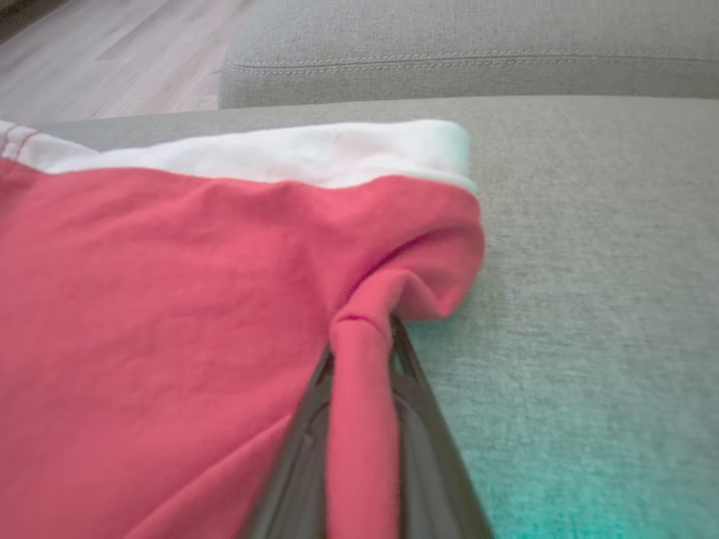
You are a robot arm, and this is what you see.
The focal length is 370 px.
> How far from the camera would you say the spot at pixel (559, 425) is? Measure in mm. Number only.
85
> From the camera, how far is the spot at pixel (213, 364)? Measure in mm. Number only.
99
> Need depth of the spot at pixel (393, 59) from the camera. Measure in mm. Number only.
337
